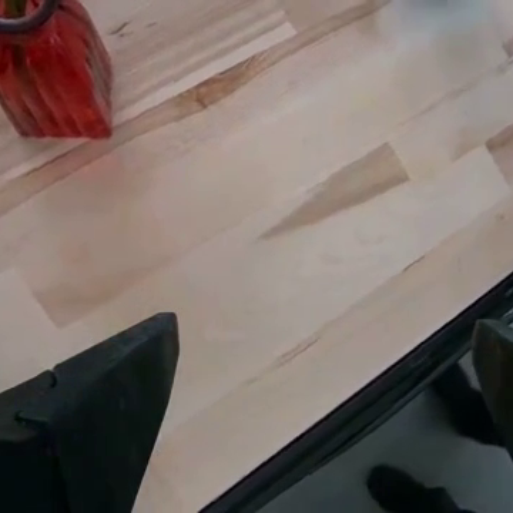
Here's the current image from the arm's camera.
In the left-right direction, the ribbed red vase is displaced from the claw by 12 centimetres to the left.
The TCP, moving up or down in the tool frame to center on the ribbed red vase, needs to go 7 centimetres up.
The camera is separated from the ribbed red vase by 20 centimetres.
